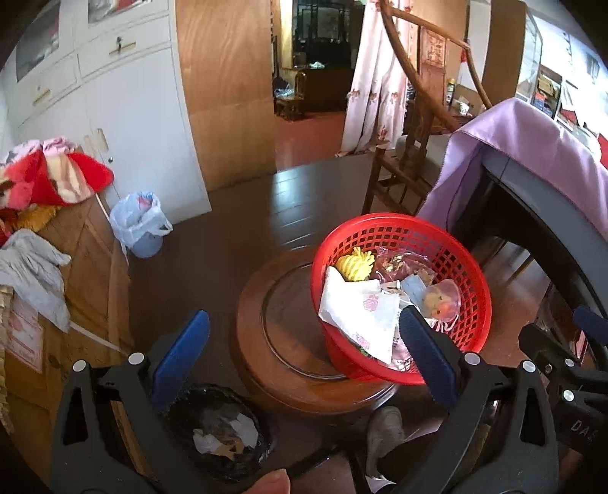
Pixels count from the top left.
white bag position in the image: (139,224)
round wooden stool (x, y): (289,323)
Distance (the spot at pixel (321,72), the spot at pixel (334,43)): 970 mm.
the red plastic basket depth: 227 mm.
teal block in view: No.
